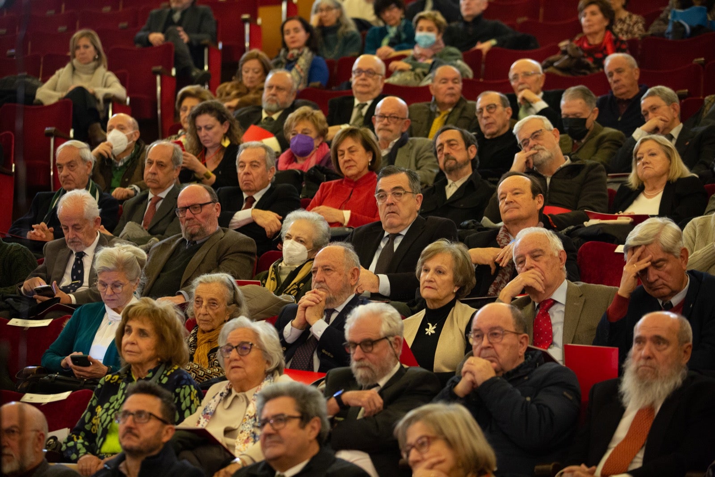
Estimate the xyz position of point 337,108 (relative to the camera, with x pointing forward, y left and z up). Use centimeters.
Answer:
(1152, 12, 81)

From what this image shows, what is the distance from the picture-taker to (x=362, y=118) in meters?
11.2

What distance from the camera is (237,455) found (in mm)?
5467

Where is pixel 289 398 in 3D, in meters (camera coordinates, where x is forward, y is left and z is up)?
(4.80, 0.18, -0.41)

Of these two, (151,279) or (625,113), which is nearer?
(151,279)

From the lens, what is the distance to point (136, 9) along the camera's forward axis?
16.2 meters

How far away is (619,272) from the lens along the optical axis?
7085mm

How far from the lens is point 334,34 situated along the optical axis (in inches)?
553

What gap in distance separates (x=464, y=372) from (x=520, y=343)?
0.25 meters

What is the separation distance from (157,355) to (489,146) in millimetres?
4256

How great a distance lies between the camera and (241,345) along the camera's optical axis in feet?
18.7

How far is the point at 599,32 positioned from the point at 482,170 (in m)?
2.69

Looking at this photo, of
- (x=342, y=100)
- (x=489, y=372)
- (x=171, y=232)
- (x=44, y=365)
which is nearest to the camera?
(x=489, y=372)

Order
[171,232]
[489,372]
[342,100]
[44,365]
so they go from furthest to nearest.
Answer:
[342,100], [171,232], [44,365], [489,372]

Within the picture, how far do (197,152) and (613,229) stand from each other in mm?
3654

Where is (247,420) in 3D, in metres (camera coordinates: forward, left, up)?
(5.59, 0.33, -0.55)

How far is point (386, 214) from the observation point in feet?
25.2

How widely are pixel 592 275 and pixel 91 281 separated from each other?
2.36m

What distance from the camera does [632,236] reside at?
19.9ft

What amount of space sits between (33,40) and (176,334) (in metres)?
9.76

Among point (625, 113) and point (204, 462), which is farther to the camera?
point (625, 113)

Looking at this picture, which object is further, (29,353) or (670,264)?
(29,353)

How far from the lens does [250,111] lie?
1181 cm
